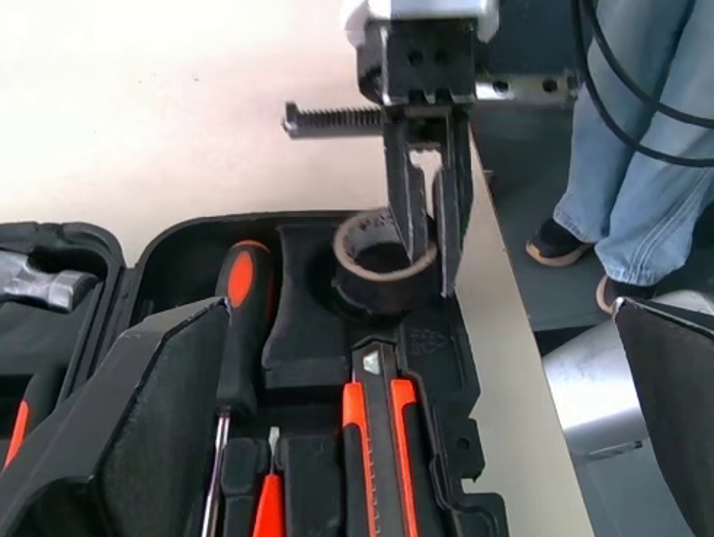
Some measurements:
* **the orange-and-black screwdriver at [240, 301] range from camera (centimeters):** 24.9
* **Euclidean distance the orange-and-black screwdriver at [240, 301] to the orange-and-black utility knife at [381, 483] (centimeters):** 10.0
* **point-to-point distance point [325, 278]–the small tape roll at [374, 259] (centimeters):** 2.5
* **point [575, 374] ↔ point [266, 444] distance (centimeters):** 30.4
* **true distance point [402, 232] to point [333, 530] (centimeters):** 12.1
